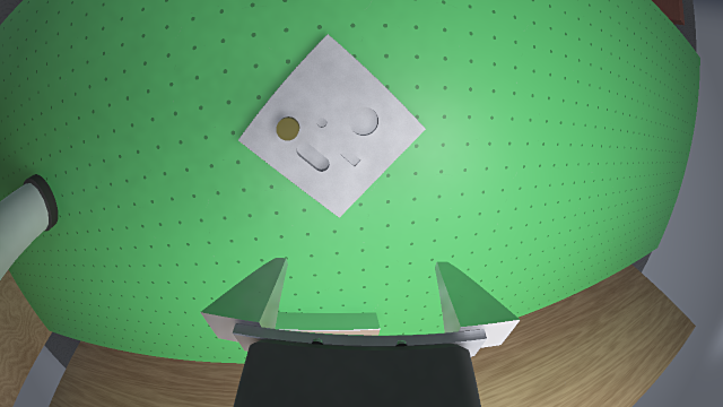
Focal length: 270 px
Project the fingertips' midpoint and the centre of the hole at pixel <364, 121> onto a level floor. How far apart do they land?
around 62 mm
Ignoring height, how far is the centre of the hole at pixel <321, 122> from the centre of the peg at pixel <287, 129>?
around 32 mm
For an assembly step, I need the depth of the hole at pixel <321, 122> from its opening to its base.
around 4 mm
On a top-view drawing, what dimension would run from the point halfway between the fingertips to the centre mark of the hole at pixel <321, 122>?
around 60 mm
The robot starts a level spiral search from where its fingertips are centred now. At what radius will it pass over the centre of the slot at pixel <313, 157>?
around 36 mm
